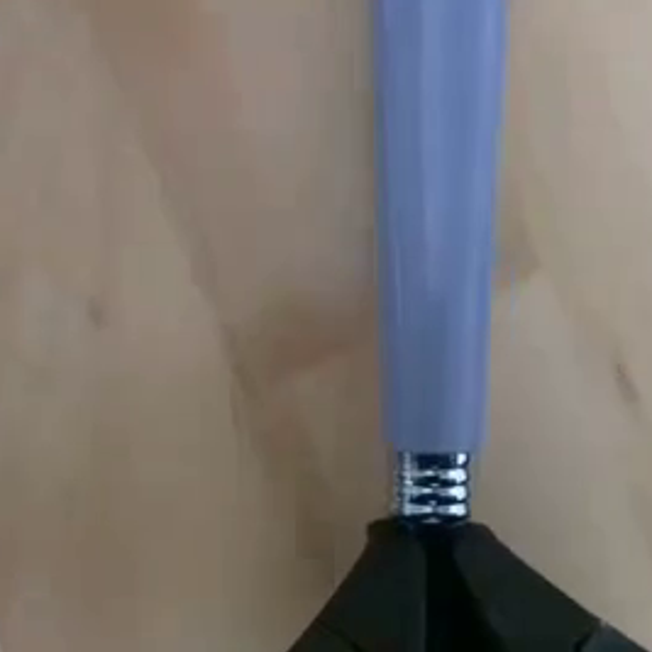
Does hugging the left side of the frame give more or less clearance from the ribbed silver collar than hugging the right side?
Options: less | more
more
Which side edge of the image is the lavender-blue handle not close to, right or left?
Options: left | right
left
